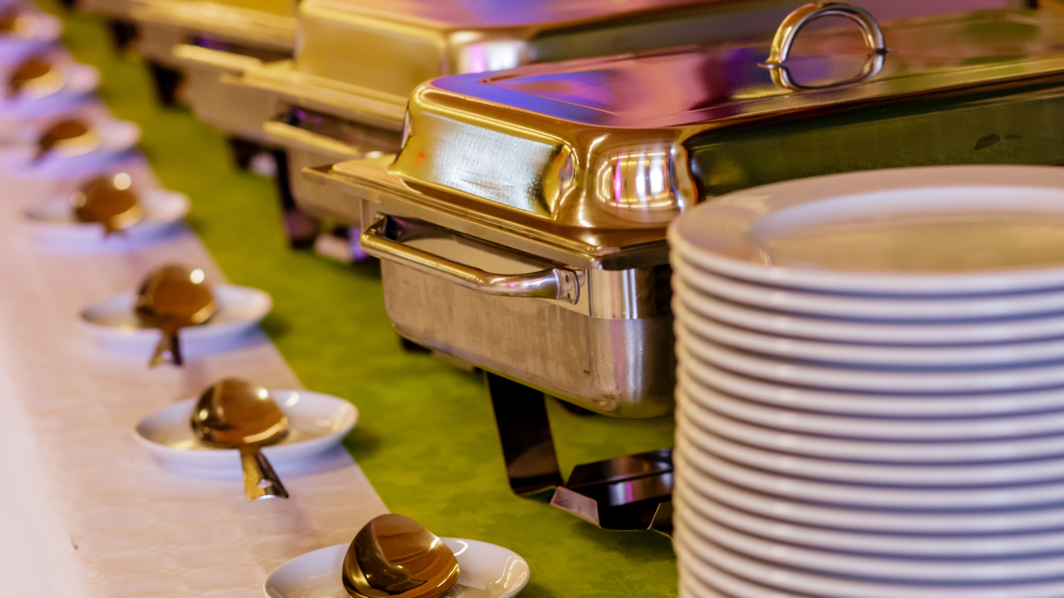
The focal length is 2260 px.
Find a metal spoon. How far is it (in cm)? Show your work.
Location: (243, 430)
Opposite edges: (218, 380), (278, 498)
Size in the image = sqrt((278 - 218)^2 + (498 - 380)^2) = 132 px
Real size: about 8.8 cm
Depth = focal length * real size / size in the image = 2260 * 8.8 / 132 = 150.7 cm
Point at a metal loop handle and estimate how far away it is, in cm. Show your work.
Location: (465, 273)
Opposite edges: (361, 237), (577, 297)
Size in the image = sqrt((577 - 361)^2 + (297 - 237)^2) = 224 px
Real size: about 13.0 cm
Depth = focal length * real size / size in the image = 2260 * 13.0 / 224 = 131.2 cm
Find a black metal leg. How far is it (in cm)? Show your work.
Location: (525, 436)
Opposite edges: (506, 378), (542, 491)
Size in the image = sqrt((542 - 506)^2 + (491 - 378)^2) = 119 px
Real size: about 7.5 cm
Depth = focal length * real size / size in the image = 2260 * 7.5 / 119 = 142.4 cm
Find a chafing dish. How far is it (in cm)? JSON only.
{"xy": [578, 24], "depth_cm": 163.7}
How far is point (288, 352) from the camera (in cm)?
171.6
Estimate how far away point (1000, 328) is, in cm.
99.3
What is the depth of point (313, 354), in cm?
171.0
